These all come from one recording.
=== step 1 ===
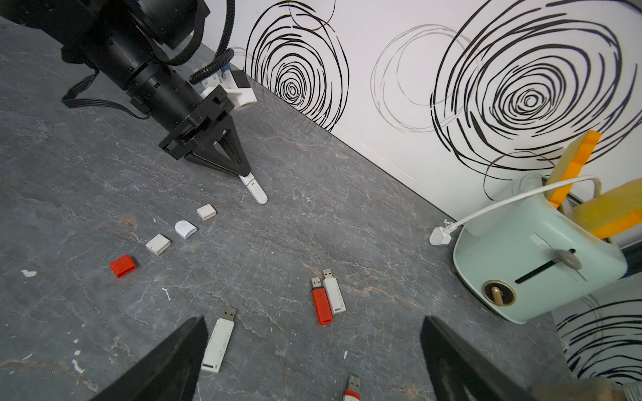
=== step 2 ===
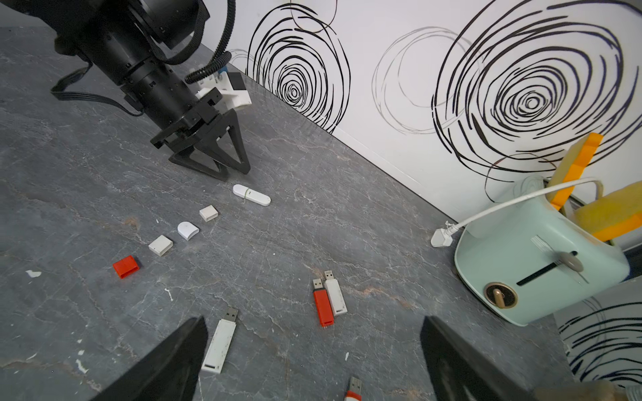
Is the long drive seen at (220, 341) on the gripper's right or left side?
Left.
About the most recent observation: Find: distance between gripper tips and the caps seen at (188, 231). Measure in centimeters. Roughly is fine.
24 centimetres.
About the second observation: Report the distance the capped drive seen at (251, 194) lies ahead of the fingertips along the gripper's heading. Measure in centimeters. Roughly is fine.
25 centimetres.
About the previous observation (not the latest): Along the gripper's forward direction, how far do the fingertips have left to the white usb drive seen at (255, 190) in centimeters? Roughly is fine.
25 centimetres.
